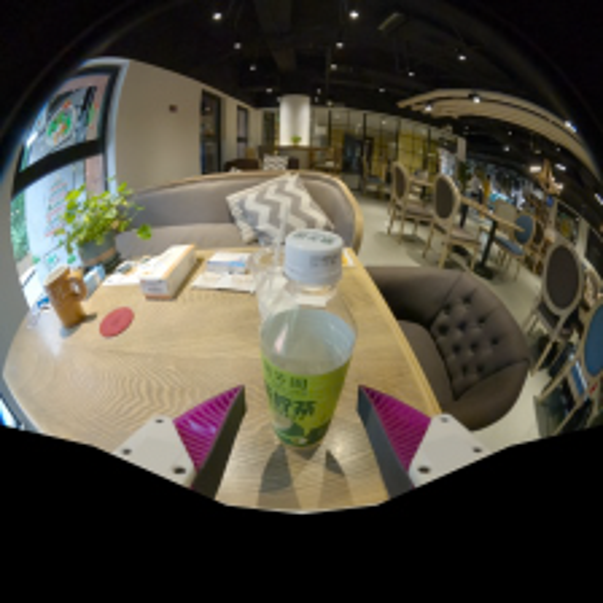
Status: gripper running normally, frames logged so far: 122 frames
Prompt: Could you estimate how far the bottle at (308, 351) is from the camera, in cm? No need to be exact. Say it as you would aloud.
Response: thirteen centimetres

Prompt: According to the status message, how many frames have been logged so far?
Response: 122 frames

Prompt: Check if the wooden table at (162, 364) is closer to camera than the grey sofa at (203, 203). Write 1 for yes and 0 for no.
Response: 1

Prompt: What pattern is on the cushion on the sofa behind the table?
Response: It has a grey and white zigzag pattern.

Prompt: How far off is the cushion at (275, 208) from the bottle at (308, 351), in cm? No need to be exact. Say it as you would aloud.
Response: one hundred seventeen centimetres

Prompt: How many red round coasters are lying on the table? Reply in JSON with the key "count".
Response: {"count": 1}

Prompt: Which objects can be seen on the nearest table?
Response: A bottle with a green label, a potted plant, a brown mug, a red round coaster, a pale box and some papers are on the table.

